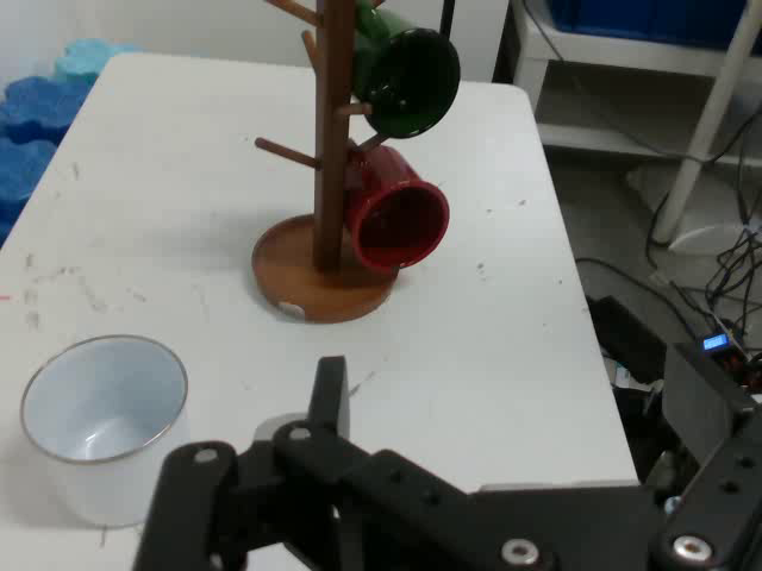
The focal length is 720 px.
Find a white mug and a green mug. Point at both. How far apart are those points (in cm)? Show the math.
White mug: at (104, 403), depth ≈ 56.5 cm
Green mug: at (406, 64), depth ≈ 63.8 cm
Difference across the image ≈ 37.3 cm
Depth difference = 63.8 − 56.5 = 7.3 cm
Distance = √(difference across the image² + depth difference²) = √(37.3² + 7.3²) = 38.0 cm
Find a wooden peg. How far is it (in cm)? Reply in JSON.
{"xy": [287, 154], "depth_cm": 61.6}
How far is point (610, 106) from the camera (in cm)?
166.5
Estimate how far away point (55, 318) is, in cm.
66.1
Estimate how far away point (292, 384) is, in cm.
63.0
